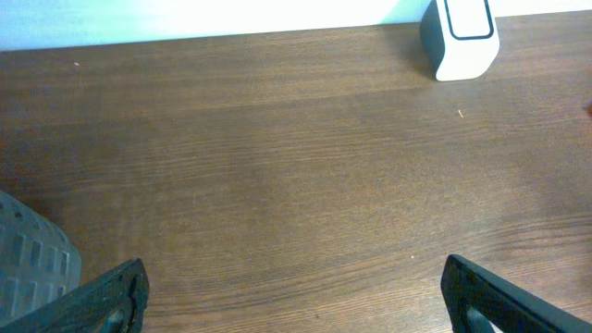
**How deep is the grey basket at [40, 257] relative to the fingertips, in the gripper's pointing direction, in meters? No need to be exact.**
0.13 m.

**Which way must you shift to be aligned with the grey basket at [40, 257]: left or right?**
Left.

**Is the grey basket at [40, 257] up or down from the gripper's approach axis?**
Down.

